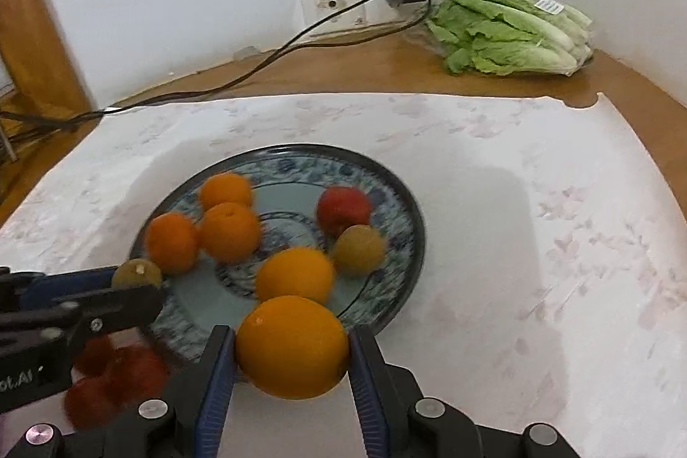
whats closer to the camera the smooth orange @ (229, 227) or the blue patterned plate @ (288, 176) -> smooth orange
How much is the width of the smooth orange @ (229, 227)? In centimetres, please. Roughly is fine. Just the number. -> 4
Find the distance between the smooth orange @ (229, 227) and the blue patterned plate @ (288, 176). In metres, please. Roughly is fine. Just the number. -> 0.08
